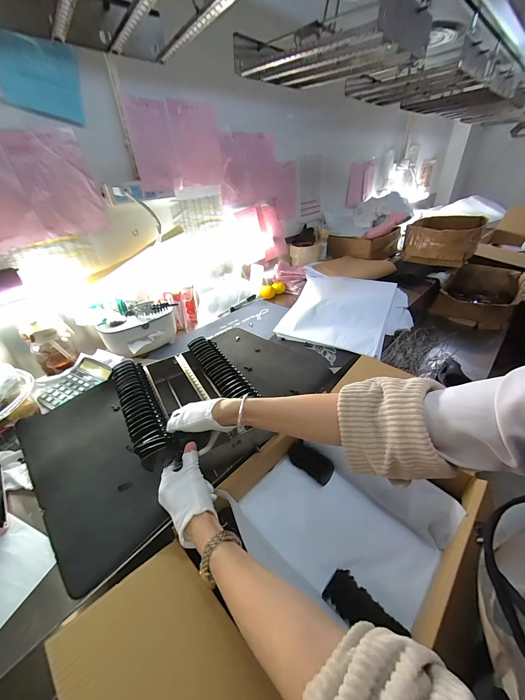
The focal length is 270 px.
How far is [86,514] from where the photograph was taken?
41.8 cm

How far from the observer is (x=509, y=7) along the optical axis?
1507 millimetres

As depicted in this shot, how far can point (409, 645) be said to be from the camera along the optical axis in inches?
7.34

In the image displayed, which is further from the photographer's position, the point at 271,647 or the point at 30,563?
the point at 30,563

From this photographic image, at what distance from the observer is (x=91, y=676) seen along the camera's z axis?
268 mm

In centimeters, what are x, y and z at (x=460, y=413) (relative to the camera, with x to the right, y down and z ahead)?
(18.8, 6.0, 25.3)

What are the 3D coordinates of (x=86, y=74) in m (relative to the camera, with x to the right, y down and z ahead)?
(-0.388, -0.606, 0.601)

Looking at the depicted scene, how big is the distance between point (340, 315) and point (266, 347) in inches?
10.56

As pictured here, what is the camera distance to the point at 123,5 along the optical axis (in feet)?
1.39

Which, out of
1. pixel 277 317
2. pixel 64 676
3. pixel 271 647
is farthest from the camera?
pixel 277 317

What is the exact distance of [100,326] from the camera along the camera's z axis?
0.74m

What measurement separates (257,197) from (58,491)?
1091 mm

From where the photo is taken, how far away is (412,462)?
0.30m

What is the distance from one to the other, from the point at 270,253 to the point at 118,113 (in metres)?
0.63

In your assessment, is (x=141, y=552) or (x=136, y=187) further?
(x=136, y=187)

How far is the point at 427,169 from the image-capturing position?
2.20 meters

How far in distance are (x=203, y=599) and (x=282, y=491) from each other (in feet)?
0.76

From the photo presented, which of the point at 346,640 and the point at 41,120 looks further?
the point at 41,120

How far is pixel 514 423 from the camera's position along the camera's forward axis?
0.22m

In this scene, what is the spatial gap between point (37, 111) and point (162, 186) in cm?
28.1

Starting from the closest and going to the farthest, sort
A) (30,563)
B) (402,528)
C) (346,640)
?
1. (346,640)
2. (30,563)
3. (402,528)

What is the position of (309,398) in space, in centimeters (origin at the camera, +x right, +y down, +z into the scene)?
(6.8, 6.9, 38.4)

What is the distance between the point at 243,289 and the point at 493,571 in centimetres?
106.1
